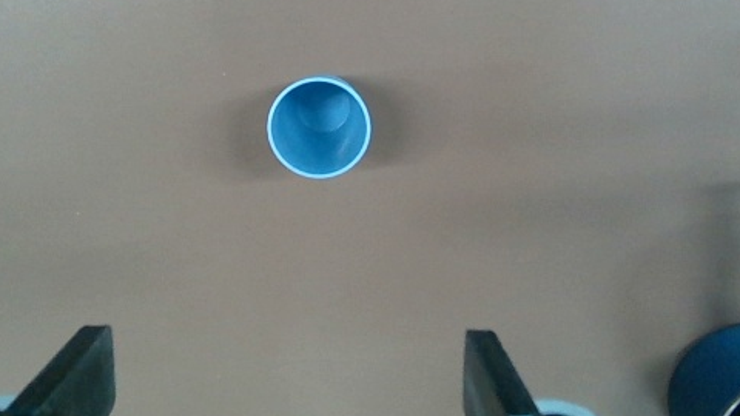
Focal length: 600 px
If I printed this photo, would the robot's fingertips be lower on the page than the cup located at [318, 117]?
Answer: yes
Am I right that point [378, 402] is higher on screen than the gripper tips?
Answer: no
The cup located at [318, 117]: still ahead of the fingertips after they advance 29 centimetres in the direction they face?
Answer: yes
